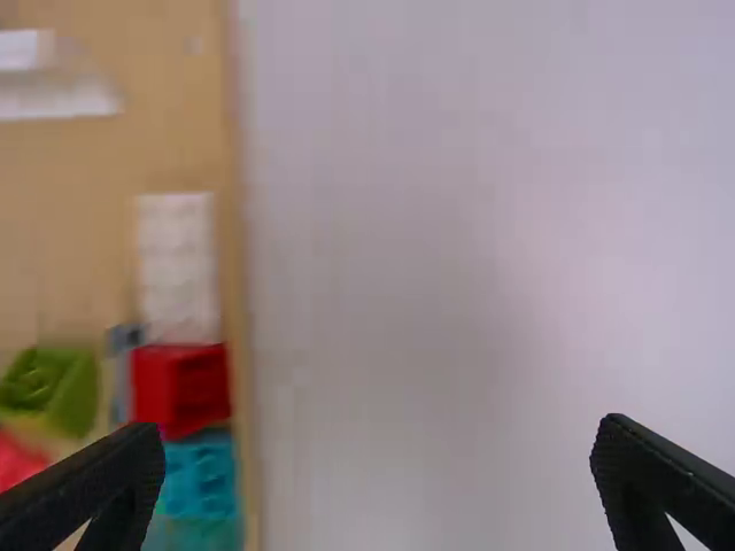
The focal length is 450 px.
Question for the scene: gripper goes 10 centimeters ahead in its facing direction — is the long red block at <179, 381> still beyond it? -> No.
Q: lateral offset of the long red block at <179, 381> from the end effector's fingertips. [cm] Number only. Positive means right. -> -7.6
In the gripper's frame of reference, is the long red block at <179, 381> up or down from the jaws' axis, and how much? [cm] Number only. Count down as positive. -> 3.8
